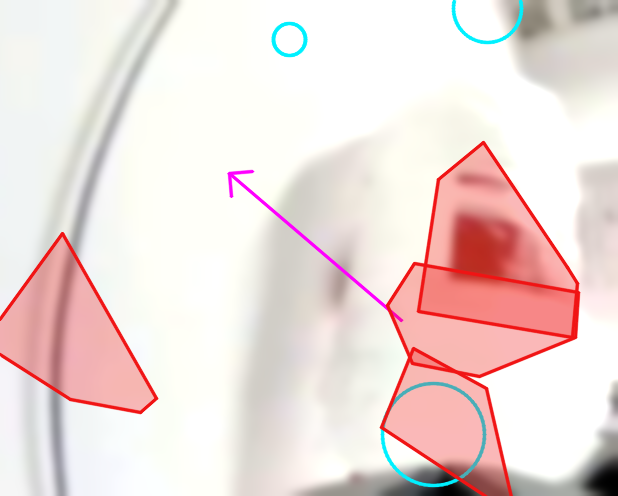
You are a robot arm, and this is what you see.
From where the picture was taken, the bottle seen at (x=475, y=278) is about 23.8 centimeters away.
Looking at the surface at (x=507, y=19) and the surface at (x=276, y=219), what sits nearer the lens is the surface at (x=276, y=219).
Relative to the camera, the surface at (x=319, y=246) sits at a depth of 38.9 centimeters.
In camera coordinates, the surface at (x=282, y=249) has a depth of 35.4 centimeters.
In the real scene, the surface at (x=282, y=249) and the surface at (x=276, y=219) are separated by 3.0 centimeters, point to point.
